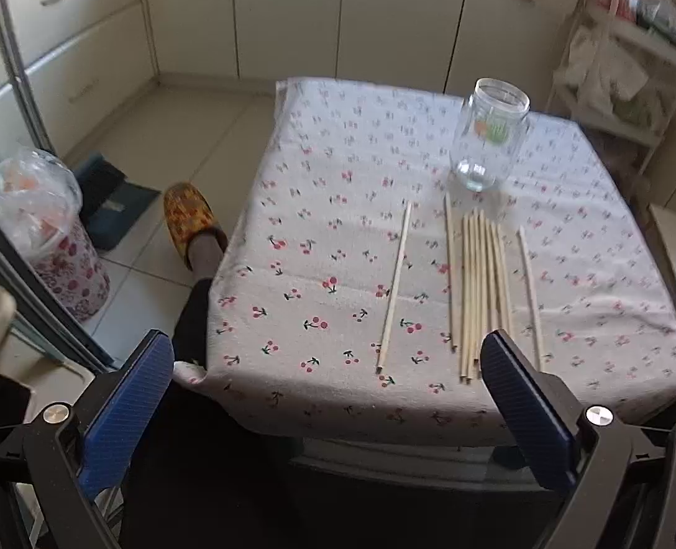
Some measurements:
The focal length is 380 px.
distance from camera to the plastic bag near x=41, y=220: 57 cm.
lens-to-cherry-print cloth near x=327, y=208 distance: 46 cm.
the surface at x=433, y=132 distance from viewpoint: 58 cm.
distance camera to the surface at x=227, y=133: 137 cm.
depth at the surface at x=630, y=115: 74 cm.
range delta the surface at x=285, y=9 minus the surface at x=346, y=317: 63 cm.
depth reading for the surface at x=306, y=368: 32 cm.
